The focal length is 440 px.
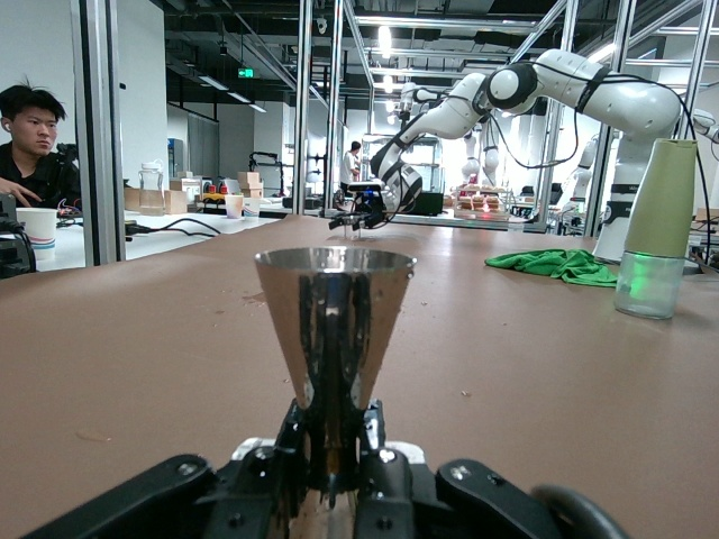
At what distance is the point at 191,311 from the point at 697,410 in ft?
1.558

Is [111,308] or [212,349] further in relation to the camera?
[111,308]

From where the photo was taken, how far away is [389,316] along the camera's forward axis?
115mm

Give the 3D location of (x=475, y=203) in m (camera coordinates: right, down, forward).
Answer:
(0.659, -0.412, 2.544)

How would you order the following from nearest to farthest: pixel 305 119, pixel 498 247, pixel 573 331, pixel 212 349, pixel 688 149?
1. pixel 212 349
2. pixel 573 331
3. pixel 688 149
4. pixel 498 247
5. pixel 305 119

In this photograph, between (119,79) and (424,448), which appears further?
(119,79)

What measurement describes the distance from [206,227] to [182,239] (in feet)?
0.834

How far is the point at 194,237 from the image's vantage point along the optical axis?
113.8 centimetres

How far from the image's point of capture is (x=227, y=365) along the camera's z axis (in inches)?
13.85

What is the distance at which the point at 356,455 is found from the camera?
12.8 cm

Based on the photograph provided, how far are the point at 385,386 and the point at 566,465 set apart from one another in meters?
0.133

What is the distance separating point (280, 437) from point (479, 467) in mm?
59

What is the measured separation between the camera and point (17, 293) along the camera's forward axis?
48.0cm

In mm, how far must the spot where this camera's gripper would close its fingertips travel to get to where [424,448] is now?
111

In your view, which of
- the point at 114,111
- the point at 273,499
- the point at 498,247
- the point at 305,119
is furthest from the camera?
the point at 305,119

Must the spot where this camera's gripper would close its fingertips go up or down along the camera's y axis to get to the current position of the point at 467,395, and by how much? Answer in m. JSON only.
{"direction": "down", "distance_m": 0.029}

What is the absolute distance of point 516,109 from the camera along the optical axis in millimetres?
1112

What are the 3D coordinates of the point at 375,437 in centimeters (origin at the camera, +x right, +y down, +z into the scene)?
(0.4, 5.0, 13.2)

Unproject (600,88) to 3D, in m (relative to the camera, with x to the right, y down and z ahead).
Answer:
(0.546, -0.428, 0.992)

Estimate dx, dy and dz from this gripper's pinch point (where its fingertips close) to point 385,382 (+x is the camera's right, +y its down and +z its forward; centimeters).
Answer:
(2.8, 2.3, 17.9)

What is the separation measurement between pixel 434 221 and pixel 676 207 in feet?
5.796

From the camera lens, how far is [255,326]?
0.452 m

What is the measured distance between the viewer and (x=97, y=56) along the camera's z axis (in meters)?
0.553

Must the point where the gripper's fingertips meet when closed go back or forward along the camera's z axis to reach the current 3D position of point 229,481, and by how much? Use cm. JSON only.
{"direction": "back", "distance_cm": 5.2}

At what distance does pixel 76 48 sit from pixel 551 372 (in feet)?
2.210

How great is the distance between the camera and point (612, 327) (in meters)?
0.528
